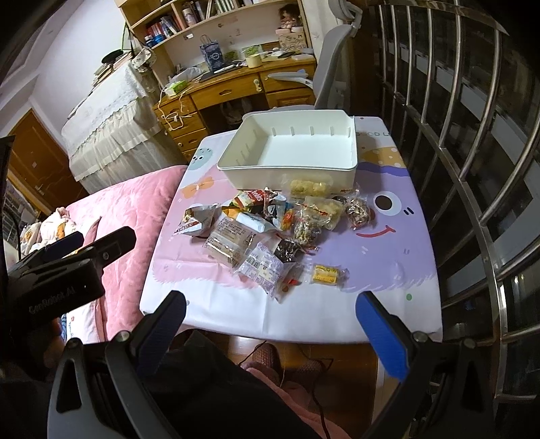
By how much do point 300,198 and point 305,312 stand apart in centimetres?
22.9

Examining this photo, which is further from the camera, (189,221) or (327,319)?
(189,221)

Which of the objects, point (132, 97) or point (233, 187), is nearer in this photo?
point (233, 187)

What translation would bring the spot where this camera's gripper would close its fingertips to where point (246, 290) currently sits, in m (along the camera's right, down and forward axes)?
(-0.049, 0.074, 0.257)

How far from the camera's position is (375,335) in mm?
86

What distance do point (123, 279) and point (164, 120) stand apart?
3.988ft

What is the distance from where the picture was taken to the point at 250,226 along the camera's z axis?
1.362 ft

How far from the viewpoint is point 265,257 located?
1.190ft

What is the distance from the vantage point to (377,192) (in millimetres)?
419

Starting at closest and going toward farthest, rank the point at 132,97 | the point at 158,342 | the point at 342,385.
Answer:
the point at 158,342 < the point at 342,385 < the point at 132,97

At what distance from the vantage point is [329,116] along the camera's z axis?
0.499 metres

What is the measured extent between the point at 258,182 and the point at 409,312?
418 mm

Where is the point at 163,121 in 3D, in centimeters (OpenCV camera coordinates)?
(-81.7, -85.1, 125.9)

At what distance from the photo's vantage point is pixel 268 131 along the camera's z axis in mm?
601

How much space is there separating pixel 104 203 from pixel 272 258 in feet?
4.174

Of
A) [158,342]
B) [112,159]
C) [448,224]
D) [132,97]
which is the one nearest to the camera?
[158,342]

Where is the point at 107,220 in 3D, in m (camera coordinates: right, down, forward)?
(-0.926, -0.071, 0.902)

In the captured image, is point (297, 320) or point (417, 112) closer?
point (297, 320)

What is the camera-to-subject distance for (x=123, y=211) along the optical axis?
0.881m

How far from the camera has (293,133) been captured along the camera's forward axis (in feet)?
1.907

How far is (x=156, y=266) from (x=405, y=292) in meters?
0.565

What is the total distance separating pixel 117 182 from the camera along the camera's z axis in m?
1.655

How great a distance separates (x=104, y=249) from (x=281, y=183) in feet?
1.301

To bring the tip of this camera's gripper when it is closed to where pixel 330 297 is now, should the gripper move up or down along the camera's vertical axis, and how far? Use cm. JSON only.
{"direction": "down", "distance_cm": 7.7}

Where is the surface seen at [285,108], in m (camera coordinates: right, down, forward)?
(0.083, -0.740, 1.073)

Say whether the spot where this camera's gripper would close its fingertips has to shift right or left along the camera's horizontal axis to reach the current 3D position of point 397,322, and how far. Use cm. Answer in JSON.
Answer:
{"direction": "right", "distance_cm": 5.9}

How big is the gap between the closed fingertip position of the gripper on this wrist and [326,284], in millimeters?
250
